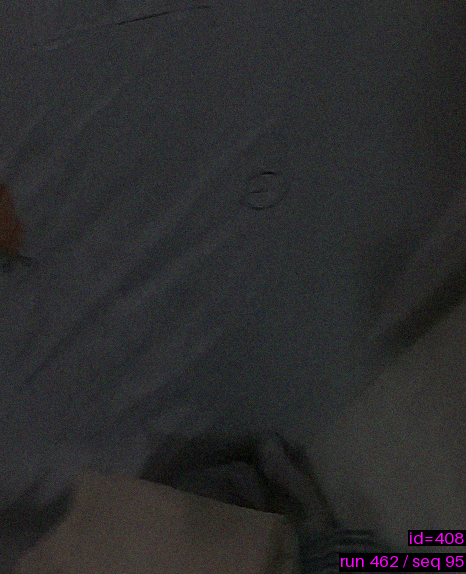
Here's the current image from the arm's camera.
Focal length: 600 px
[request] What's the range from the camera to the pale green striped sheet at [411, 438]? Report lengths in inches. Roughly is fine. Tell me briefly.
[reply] That's 17 inches.
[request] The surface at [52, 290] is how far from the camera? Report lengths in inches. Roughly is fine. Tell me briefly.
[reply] It's about 17 inches away.
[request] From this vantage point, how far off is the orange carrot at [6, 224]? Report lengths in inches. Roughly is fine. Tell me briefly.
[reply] 16 inches, roughly.
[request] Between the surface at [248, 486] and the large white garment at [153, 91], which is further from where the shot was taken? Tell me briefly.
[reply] That would be the surface at [248, 486].
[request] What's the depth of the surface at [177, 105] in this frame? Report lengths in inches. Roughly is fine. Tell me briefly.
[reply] About 14 inches.
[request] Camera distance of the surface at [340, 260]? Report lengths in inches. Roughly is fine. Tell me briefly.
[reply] It's roughly 17 inches from the lens.
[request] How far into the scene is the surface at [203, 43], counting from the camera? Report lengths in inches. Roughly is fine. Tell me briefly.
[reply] Its depth is about 13 inches.
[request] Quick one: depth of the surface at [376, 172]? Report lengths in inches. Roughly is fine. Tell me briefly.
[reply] Roughly 15 inches.
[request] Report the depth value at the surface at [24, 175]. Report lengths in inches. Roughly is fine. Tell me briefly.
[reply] Its depth is about 15 inches.
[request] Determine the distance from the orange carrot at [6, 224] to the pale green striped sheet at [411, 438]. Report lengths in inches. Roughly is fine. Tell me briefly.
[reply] roughly 13 inches
